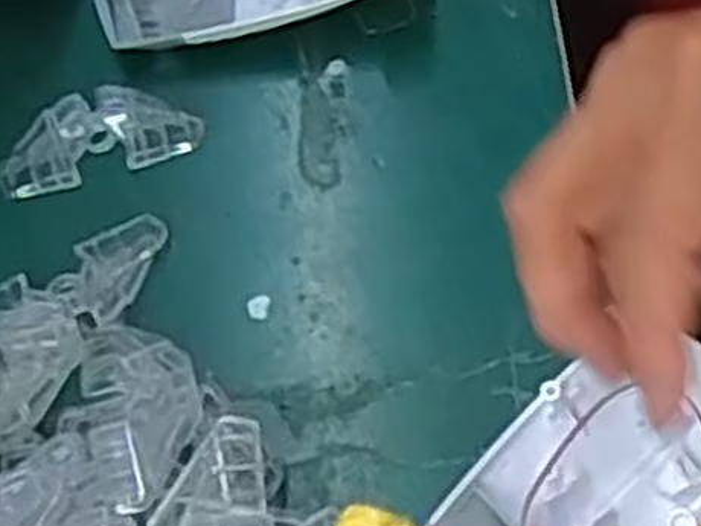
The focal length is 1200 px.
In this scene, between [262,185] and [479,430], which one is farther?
[262,185]

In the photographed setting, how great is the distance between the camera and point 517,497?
1.046ft

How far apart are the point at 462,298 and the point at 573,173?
0.097 m

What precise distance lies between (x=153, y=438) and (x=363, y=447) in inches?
2.27

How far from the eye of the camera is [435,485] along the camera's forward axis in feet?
1.100

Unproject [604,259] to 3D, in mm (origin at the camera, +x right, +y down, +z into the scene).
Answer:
(58, -1, 269)

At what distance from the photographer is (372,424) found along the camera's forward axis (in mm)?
347

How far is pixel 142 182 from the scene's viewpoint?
0.396m

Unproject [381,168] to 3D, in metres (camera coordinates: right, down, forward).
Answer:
(0.010, -0.031, 0.383)

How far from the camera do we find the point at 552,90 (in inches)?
15.22

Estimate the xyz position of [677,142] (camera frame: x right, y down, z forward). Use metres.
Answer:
(0.073, -0.027, 0.260)

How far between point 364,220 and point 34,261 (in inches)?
4.05

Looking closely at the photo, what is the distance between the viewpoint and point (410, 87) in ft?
1.301

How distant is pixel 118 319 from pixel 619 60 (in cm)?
17.3

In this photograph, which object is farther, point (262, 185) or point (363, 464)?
point (262, 185)

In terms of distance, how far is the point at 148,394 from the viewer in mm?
346

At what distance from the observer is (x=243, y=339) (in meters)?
0.365

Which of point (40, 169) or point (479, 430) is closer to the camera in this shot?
point (479, 430)

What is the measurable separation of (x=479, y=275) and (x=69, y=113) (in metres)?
0.150

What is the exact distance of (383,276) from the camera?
14.42 inches

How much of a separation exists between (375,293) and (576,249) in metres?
0.105
